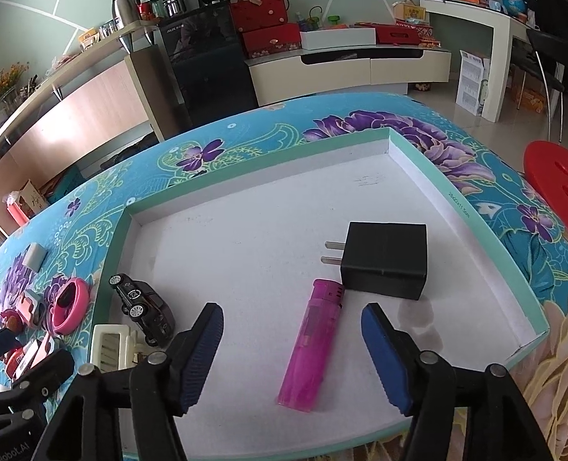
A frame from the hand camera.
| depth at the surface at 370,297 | 15.1 cm |
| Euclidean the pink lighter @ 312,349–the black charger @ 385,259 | 6.5 cm |
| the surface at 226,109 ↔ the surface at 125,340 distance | 121.3 cm |
